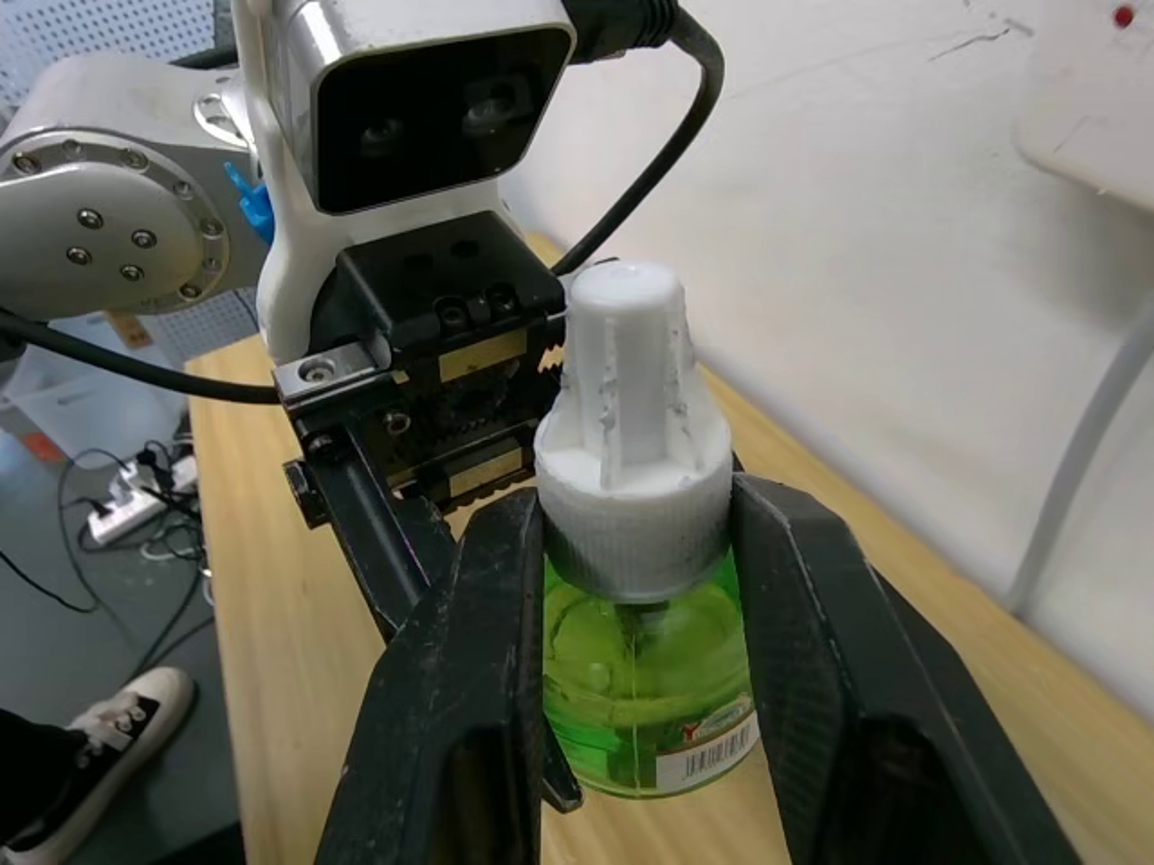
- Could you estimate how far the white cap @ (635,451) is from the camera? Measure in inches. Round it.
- 3 in.
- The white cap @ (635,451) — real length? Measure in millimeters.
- 43 mm.
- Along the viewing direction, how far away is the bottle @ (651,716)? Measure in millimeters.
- 99 mm.
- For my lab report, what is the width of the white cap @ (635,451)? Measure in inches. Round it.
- 1 in.
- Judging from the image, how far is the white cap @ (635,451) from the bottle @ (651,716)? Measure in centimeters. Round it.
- 4 cm.
